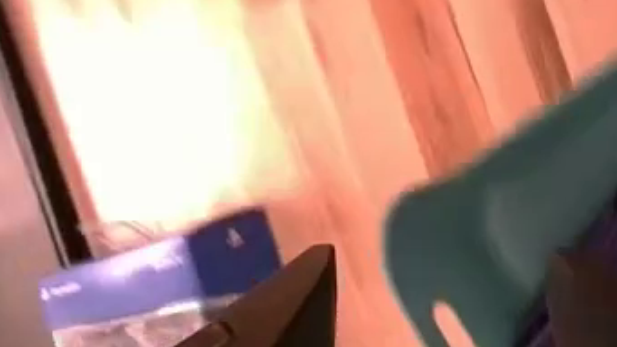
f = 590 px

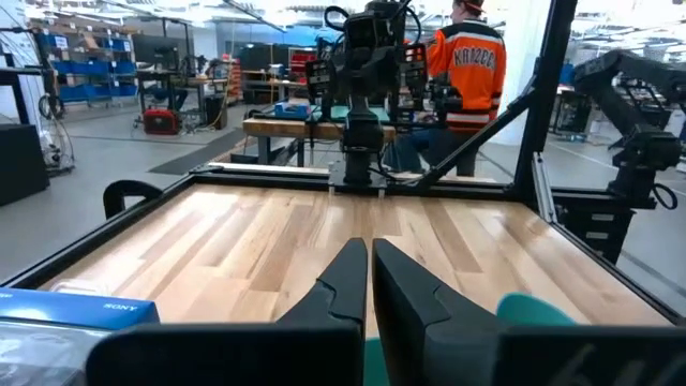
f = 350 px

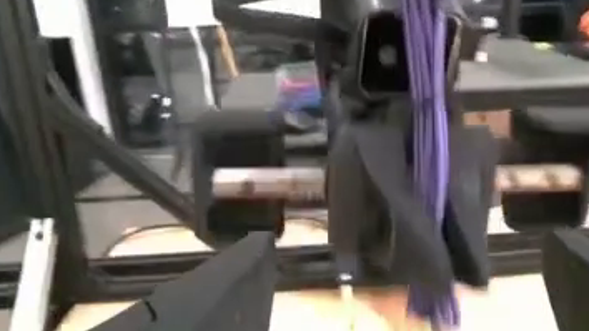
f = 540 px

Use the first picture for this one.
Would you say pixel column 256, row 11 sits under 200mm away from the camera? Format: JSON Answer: {"estimate": false}
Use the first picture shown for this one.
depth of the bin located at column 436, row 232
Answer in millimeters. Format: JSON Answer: {"estimate_mm": 289}
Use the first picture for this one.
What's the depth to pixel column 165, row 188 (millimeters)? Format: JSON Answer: {"estimate_mm": 449}
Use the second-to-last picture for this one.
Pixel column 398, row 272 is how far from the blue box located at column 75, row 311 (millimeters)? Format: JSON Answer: {"estimate_mm": 318}
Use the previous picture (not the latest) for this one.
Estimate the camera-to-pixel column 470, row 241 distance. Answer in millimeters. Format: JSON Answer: {"estimate_mm": 569}
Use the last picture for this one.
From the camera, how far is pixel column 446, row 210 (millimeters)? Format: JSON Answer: {"estimate_mm": 202}
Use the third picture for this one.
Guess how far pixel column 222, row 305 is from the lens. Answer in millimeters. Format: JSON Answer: {"estimate_mm": 76}
